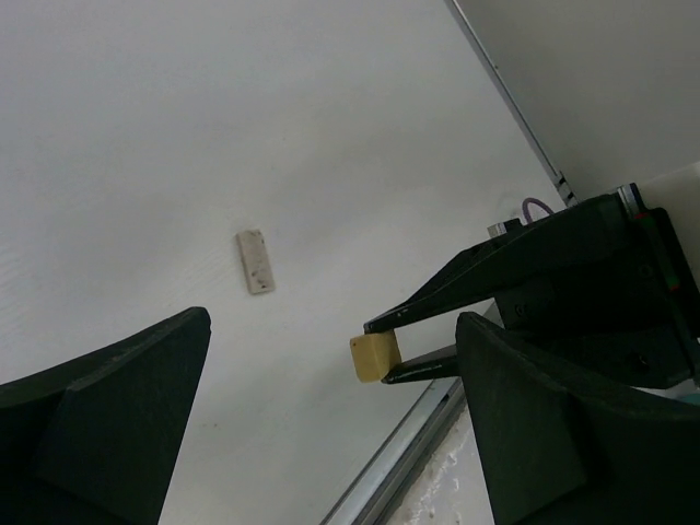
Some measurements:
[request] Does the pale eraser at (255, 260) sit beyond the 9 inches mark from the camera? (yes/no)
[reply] yes
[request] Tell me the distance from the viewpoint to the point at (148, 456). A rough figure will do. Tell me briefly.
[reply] Somewhere near 4 inches.
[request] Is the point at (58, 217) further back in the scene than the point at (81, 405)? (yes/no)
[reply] yes
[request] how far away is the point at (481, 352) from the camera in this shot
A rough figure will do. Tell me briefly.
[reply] 5 inches.
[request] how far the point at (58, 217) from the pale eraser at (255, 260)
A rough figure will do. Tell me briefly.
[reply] Around 6 inches, point to point.
